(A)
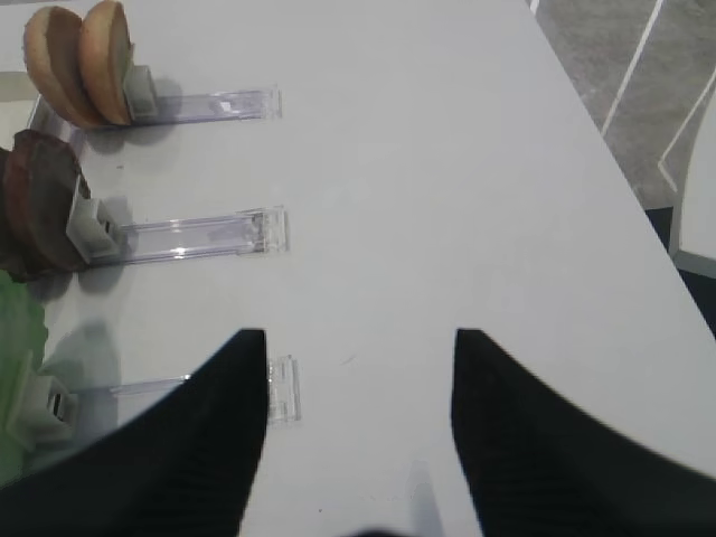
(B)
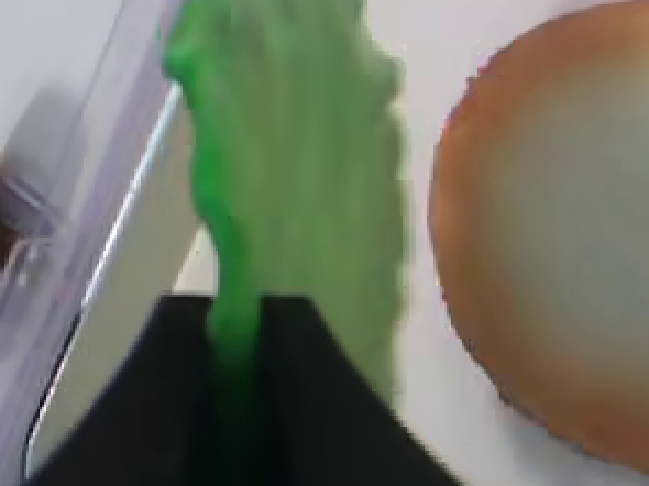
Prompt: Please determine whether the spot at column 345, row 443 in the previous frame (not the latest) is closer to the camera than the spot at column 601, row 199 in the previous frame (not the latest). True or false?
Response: true

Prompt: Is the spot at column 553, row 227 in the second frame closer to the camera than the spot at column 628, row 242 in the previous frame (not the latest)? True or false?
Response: true

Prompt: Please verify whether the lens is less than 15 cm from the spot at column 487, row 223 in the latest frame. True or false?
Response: false

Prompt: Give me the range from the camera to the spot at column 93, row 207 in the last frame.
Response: about 29.8 cm

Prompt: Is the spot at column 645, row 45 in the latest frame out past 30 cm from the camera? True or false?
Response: false

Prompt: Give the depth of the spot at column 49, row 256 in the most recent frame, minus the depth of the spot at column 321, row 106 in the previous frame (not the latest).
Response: -19.2 cm

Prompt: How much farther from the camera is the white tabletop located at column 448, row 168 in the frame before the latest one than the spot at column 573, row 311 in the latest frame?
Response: 22.8 cm

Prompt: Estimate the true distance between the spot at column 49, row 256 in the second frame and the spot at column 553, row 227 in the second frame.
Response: about 14.9 cm

